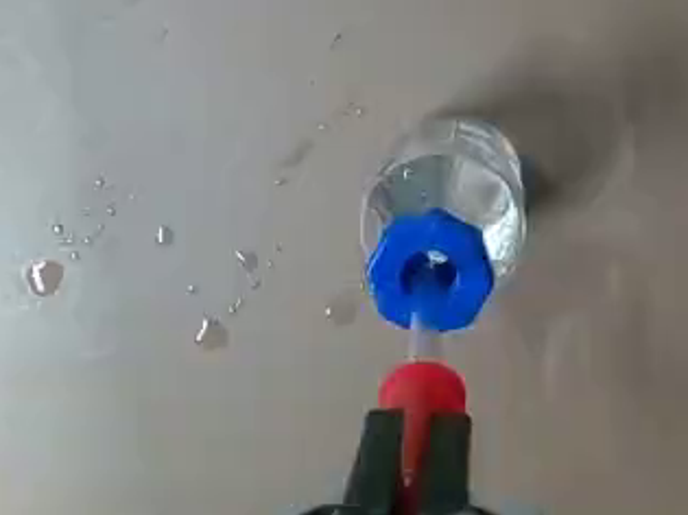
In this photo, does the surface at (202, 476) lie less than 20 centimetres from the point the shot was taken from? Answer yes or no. No
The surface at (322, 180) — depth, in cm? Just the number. 34.8
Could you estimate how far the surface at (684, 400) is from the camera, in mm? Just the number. 357
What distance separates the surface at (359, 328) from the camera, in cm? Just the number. 36.9
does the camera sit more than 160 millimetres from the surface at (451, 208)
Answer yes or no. Yes
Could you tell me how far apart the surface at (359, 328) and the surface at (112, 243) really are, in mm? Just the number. 109
